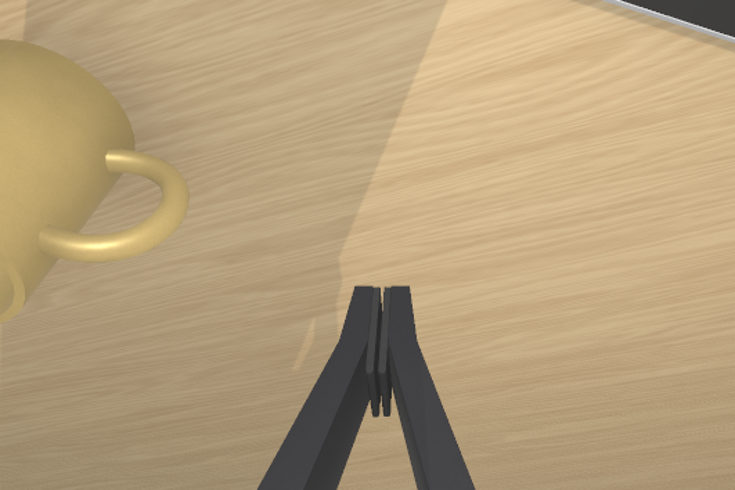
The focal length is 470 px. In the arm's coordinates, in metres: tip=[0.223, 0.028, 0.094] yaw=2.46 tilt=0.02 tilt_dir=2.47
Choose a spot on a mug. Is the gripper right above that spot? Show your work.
Mug: pixel (56, 173)
Spot straight below the gripper: (393, 114)
Offset right in the picture ~ -0.117 m
Offset up in the picture ~ 0.006 m, ignoring height (the point only appears below the landing spot because of the viewpoint)
Picture right, in the arm's axes = (cos(yaw), sin(yaw)) = (cos(2.46), sin(2.46)) = (-0.777, 0.630)
Picture up, in the arm's axes = (-sin(yaw), cos(yaw)) = (-0.630, -0.777)
Move = offset right * picture right + offset up * picture up = -0.117 * (-0.777, 0.630) + 0.006 * (-0.630, -0.777) = (0.087, -0.078) m
New position = tip + move = (0.223, 0.028) + (0.087, -0.078) = (0.310, -0.050) m
Distance to move = sqrt(0.087**2 + (-0.078)**2) = 0.117 m
Lined up (within 0.02 m)? 0.117 >= 0.02, so no
